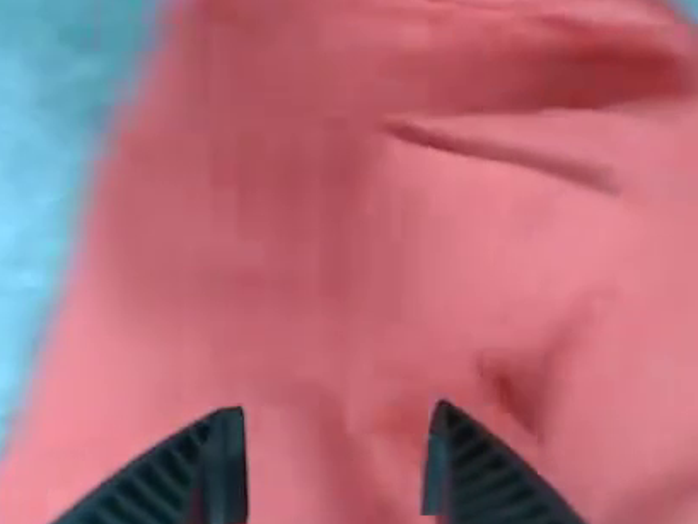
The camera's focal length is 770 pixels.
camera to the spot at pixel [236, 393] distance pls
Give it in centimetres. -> 19.4 cm
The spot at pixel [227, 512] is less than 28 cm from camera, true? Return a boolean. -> true
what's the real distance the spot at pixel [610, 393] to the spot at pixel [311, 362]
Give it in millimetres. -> 73 mm
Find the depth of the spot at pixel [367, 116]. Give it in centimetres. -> 18.2 cm
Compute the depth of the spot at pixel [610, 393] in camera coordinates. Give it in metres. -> 0.191 m
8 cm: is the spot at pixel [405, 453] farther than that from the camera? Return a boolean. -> true
